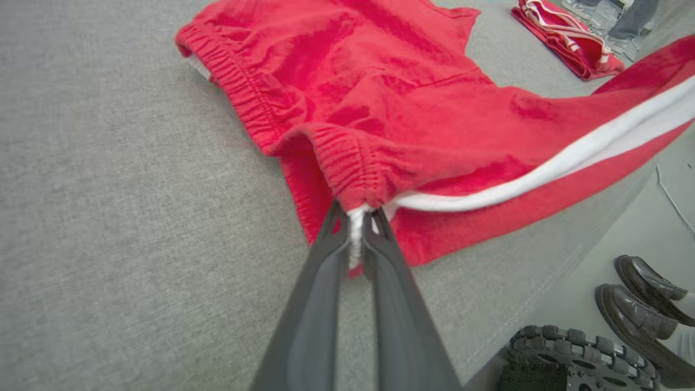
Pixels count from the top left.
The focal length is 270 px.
<question>Compute the norm of the vector from the point at x=379, y=35 to the point at x=233, y=250. (in inches) No need to be exact. Don't use digits.</question>
<answer>nine inches</answer>
<question>farther from camera: the point at x=381, y=121 than the point at x=175, y=201?</question>
<answer>yes</answer>
<question>i need the depth for the point at x=629, y=192
(in inches) No need to be exact. Don't use digits.</question>
<answer>eleven inches</answer>
<question>Where along the depth axis is the point at x=594, y=40, counting from the camera? (in inches) No need to be exact. Don't use digits.</question>
<answer>fourteen inches</answer>
<question>Say which is more distant from the camera: the point at x=379, y=35 or the point at x=229, y=190.</question>
<answer>the point at x=379, y=35</answer>
